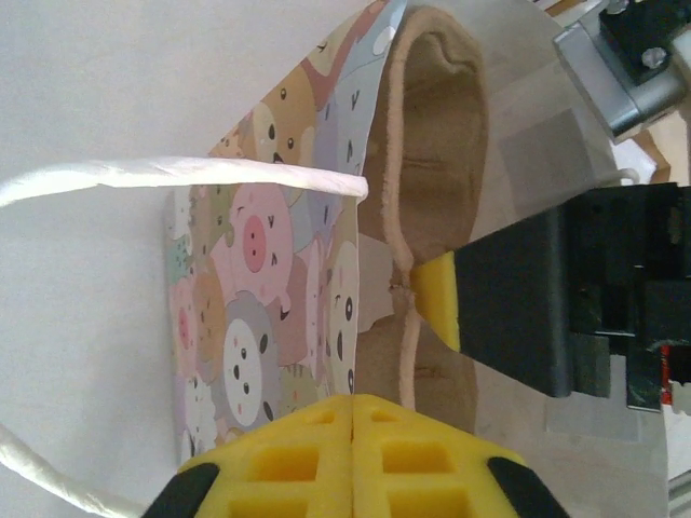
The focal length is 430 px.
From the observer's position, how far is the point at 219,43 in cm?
40.0

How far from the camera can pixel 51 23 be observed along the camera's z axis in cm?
33.4

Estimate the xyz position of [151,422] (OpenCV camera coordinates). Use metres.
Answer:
(-0.144, 0.122, 0.313)

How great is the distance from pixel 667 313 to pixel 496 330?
45mm

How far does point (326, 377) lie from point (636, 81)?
12.9cm

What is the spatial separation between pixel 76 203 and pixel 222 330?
19.6cm

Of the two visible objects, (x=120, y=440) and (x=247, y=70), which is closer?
(x=120, y=440)

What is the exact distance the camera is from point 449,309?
5.71 inches

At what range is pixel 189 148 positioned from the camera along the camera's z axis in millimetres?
366

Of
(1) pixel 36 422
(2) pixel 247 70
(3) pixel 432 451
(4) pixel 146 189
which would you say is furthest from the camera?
(2) pixel 247 70

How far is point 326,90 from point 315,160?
0.077ft

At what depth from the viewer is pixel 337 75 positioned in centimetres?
13.5

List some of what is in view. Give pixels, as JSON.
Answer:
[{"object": "white twisted handle", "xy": [162, 173]}]

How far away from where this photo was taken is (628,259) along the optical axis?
11.4 cm

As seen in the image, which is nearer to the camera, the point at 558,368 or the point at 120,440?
the point at 558,368

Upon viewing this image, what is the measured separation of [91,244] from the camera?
0.317m

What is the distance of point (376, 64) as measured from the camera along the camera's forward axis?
119 millimetres

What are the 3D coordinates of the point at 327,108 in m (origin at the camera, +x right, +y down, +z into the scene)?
(-0.006, -0.048, 0.136)
